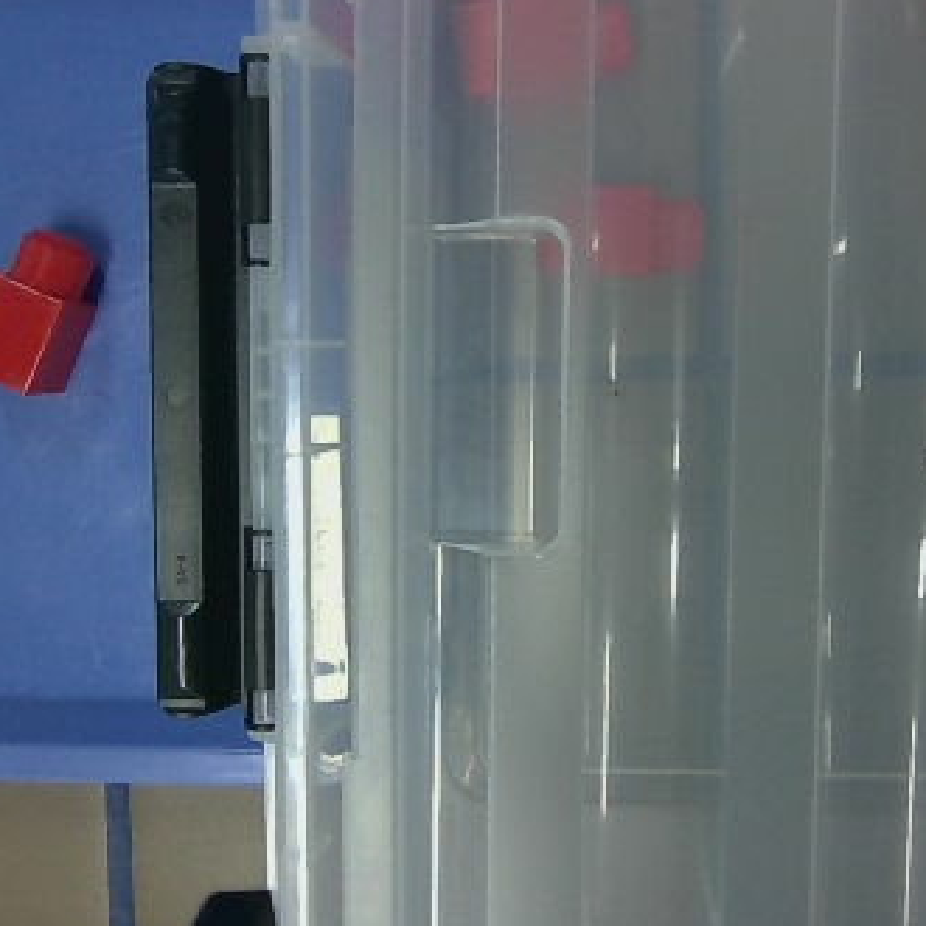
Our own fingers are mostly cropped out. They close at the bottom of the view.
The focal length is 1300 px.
(1) Relative to my gripper, is the small red plastic block seen at (32,315) on the left or the right?
[1] left
[2] right
Solution: 1
(2) Looking at this wrist-camera photo, should the end effector go up or down to be pointed right at the small red plastic block seen at (32,315)?
[1] down
[2] up
Solution: 2
(3) What forward advance puts the fingertips level with the small red plastic block seen at (32,315)?
[1] 31.5 centimetres
[2] 54.0 centimetres
Solution: 1
